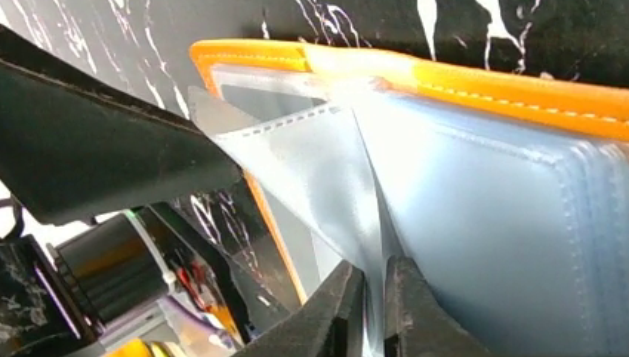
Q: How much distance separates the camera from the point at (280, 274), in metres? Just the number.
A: 0.265
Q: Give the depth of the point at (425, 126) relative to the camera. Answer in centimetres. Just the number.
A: 10.7
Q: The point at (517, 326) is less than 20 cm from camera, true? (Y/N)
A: Y
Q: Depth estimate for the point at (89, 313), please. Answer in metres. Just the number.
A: 0.404
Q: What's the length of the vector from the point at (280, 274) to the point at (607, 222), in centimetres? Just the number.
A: 19.5
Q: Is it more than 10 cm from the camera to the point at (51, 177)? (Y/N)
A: Y
